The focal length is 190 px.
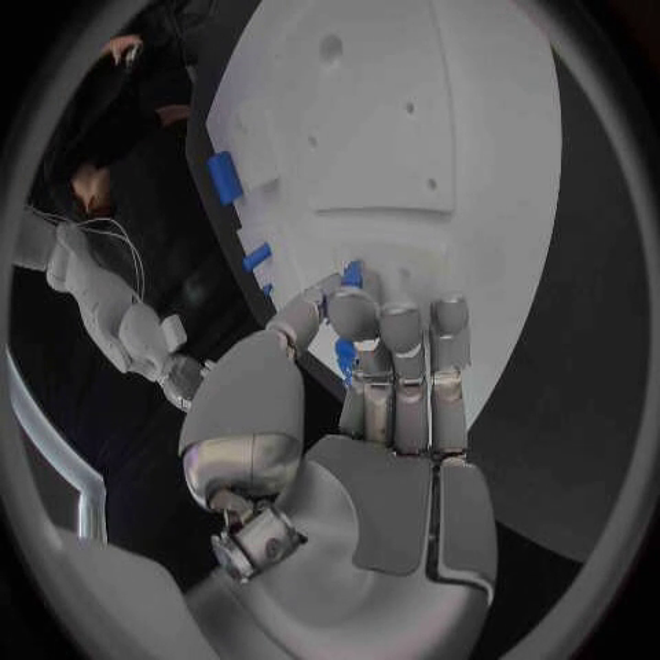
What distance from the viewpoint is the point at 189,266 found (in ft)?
1.786

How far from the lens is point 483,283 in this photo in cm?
8.1

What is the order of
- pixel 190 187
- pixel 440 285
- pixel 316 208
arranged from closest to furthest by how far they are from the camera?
pixel 440 285
pixel 316 208
pixel 190 187

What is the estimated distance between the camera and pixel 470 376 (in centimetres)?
11.5

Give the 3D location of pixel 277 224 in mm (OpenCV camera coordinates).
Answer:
(-65, -99, 199)

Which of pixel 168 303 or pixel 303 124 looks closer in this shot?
pixel 303 124

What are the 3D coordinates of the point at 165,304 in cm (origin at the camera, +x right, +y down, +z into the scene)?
(-63.1, -7.9, 53.3)

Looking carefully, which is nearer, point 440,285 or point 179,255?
point 440,285

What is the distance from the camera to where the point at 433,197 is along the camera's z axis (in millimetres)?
75

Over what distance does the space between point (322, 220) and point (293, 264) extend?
8.2cm

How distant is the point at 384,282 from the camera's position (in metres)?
0.129

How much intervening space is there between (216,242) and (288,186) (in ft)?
1.978

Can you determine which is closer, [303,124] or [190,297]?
[303,124]

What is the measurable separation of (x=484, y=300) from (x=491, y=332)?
0.059 ft

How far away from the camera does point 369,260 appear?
128 millimetres

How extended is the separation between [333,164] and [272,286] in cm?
22.1

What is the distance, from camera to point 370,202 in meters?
0.103

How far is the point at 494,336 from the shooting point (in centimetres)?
8.8

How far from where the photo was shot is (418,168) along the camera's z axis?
72mm

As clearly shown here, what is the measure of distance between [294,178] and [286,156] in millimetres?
18

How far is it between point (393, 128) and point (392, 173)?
20mm

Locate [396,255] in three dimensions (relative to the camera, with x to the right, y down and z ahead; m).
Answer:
(0.039, -0.038, 0.110)

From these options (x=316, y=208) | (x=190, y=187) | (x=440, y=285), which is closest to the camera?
(x=440, y=285)
